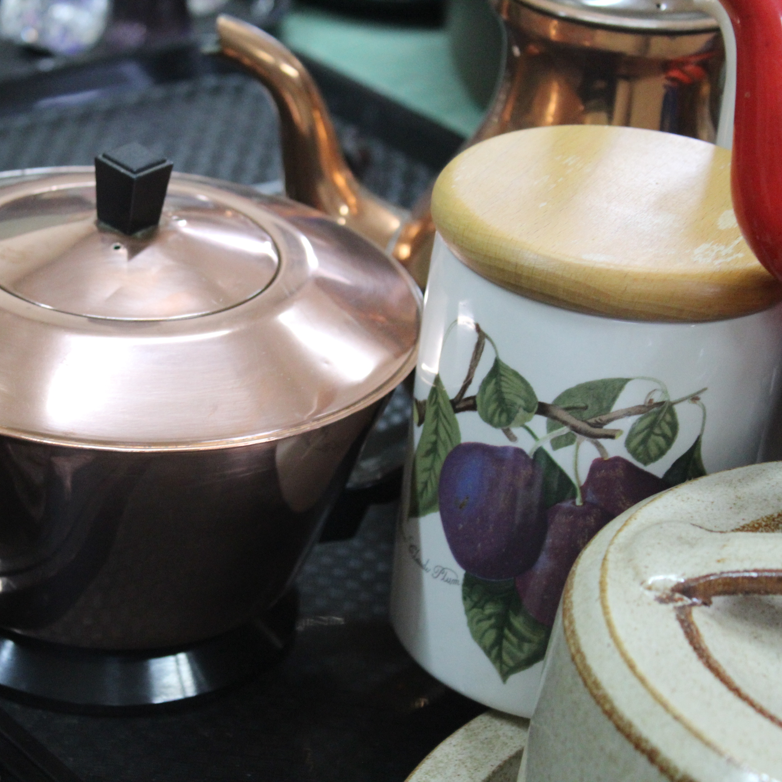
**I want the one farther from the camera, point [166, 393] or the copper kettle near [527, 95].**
copper kettle near [527, 95]

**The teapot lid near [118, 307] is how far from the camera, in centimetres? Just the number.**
51.3

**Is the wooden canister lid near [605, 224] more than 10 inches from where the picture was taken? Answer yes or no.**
yes

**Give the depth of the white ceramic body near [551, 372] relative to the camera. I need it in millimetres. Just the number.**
479

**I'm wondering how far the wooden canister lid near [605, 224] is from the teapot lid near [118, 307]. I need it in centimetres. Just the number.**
14.6

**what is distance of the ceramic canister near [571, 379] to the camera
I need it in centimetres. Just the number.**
47.7

